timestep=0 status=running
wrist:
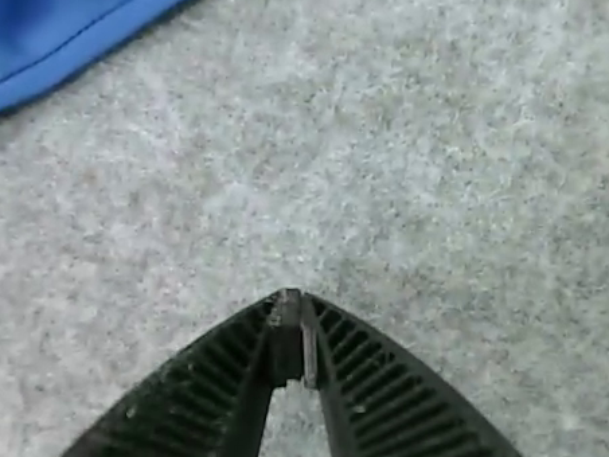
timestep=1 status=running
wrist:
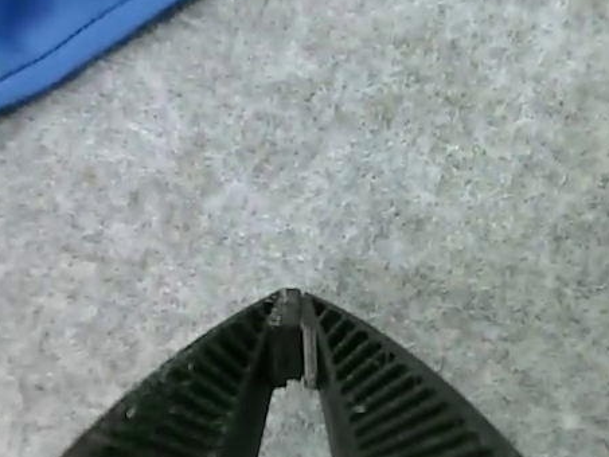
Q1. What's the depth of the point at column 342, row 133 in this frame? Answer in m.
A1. The depth of the point at column 342, row 133 is 0.139 m.

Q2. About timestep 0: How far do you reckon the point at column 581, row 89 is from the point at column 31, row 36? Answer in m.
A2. The distance separating the point at column 581, row 89 and the point at column 31, row 36 is roughly 0.124 m.

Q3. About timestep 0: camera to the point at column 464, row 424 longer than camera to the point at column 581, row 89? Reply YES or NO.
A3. NO

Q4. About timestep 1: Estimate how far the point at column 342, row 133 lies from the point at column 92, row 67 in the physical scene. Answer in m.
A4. The estimated distance from the point at column 342, row 133 to the point at column 92, row 67 is 0.060 m.

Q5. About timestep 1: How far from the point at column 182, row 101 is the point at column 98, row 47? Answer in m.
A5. In the real scene, the point at column 98, row 47 and the point at column 182, row 101 are separated by 0.021 m, point to point.

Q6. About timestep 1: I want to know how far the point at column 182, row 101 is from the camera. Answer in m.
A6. The range from the camera to the point at column 182, row 101 is 0.142 m.

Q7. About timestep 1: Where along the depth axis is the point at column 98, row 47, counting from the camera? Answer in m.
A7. The point at column 98, row 47 lies at roughly 0.138 m from the camera.

